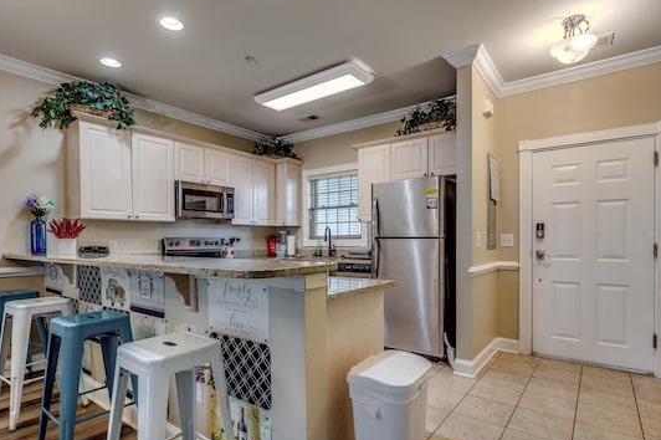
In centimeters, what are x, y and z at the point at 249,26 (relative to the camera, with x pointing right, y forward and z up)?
(-59, 264, 141)

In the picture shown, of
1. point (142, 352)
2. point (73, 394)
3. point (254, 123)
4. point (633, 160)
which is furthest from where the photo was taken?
point (254, 123)

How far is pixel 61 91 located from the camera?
10.9 feet

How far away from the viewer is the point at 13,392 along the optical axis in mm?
2173

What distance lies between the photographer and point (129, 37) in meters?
2.78

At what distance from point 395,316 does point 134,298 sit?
2.28m

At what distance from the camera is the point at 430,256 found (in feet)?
10.9

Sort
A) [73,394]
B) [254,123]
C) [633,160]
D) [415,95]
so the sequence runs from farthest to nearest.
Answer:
[254,123]
[415,95]
[633,160]
[73,394]

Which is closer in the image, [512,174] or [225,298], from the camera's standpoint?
[225,298]

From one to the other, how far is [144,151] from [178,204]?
640mm

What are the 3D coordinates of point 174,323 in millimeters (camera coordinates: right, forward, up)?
(-859, 1984, -573)

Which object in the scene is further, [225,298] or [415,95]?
[415,95]

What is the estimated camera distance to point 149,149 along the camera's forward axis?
3.80m

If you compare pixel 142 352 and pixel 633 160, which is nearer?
pixel 142 352

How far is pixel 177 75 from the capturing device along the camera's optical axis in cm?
341

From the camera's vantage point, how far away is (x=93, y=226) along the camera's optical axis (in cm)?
360

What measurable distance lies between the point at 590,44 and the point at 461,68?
914mm

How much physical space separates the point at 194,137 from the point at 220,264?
3.36 meters

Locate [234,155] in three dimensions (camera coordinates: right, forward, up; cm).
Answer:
(-124, 466, 82)

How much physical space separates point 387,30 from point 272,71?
1.16 m

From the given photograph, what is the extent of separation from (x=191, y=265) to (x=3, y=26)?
2.59 metres

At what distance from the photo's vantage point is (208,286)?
5.90 feet

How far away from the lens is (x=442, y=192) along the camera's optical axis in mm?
3321
